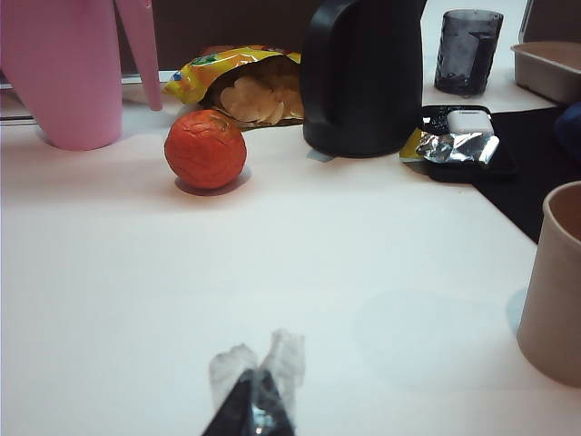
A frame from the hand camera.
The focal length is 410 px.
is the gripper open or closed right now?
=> the gripper looks closed or nearly closed.
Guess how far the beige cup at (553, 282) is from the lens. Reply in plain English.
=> I'd say 0.206 metres.
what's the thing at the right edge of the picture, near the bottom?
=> it's a beige cup.
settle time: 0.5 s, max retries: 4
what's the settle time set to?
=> the settle time is 0.5 s.
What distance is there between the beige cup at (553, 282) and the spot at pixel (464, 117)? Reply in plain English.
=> Approximately 0.271 metres.
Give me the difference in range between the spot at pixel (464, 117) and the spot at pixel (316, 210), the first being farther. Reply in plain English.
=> 0.068 metres behind.
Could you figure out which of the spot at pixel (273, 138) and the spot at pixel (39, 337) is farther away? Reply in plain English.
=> The spot at pixel (273, 138) is further away.
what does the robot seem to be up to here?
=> picking up or placing things on a table
